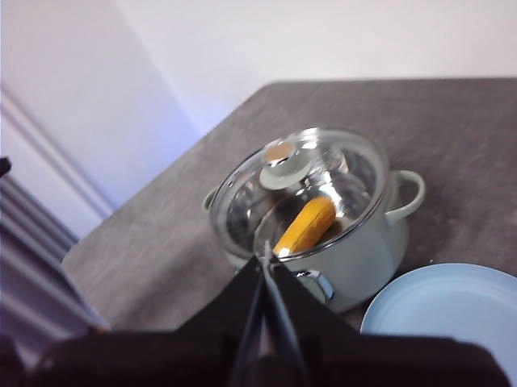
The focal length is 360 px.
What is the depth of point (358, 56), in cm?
88.0
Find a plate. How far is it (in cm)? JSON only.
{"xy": [460, 301], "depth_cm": 41.4}
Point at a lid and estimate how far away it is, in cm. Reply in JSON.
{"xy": [338, 165], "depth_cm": 53.0}
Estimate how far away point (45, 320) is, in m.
1.505
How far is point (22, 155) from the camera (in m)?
1.311
